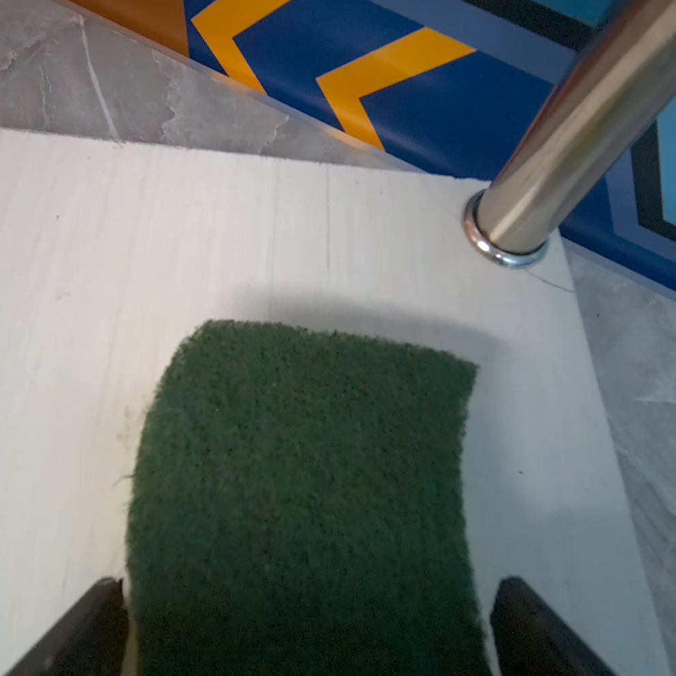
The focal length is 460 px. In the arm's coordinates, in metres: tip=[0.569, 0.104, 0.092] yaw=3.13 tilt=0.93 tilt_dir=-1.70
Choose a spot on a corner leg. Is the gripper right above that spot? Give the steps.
Corner leg: at (568, 109)
Going straight down, the gripper lands at: (322, 607)
Offset right in the image ≈ 0.059 m
Offset up in the image ≈ 0.107 m
Image right, in the arm's axes = (cos(yaw), sin(yaw)) = (cos(3.13), sin(3.13)) = (-1.000, 0.012)
Image up, in the arm's axes = (-sin(yaw), cos(yaw)) = (-0.012, -1.000)
Move = offset right × image right + offset up × image up = 0.059 × (-1.000, 0.012) + 0.107 × (-0.012, -1.000) = (-0.060, -0.106) m
Goal = tip + move = (0.569, 0.104) + (-0.060, -0.106) = (0.509, -0.002) m
Distance to move = √((-0.060)² + (-0.106)²) = 0.122 m
Lined up (within 0.02 m)? 0.122 ≥ 0.02, so no
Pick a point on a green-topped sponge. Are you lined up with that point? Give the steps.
Green-topped sponge: at (300, 455)
Going straight down, the gripper lands at: (322, 607)
Offset right in the image ≈ -0.006 m
Offset up in the image ≈ 0.026 m
Image right, in the arm's axes = (cos(yaw), sin(yaw)) = (cos(3.13), sin(3.13)) = (-1.000, 0.012)
Image up, in the arm's axes = (-sin(yaw), cos(yaw)) = (-0.012, -1.000)
Move = offset right × image right + offset up × image up = -0.006 × (-1.000, 0.012) + 0.026 × (-0.012, -1.000) = (0.006, -0.026) m
Goal = tip + move = (0.569, 0.104) + (0.006, -0.026) = (0.575, 0.078) m
Distance to move = √(0.006² + (-0.026)²) = 0.027 m
Lined up (within 0.02 m)? 0.027 ≥ 0.02, so no
